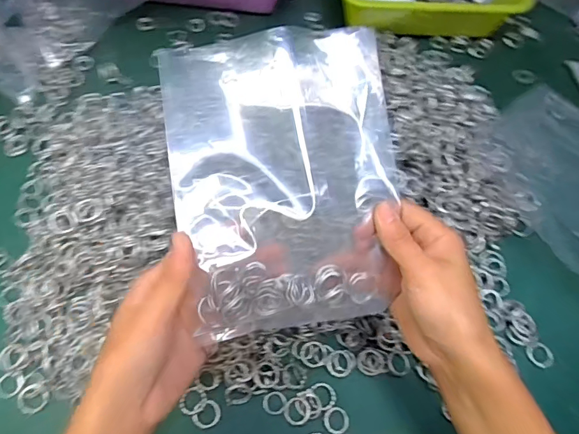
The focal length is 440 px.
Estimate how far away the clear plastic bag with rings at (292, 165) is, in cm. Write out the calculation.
Edges: (278, 27), (278, 329)
Physical size ≈ 19.6 cm
Apparent size = 329 - 27 = 302 px
Distance from the camera = focal length · physical size / apparent size = 440 · 19.6 / 302 = 28.6 cm
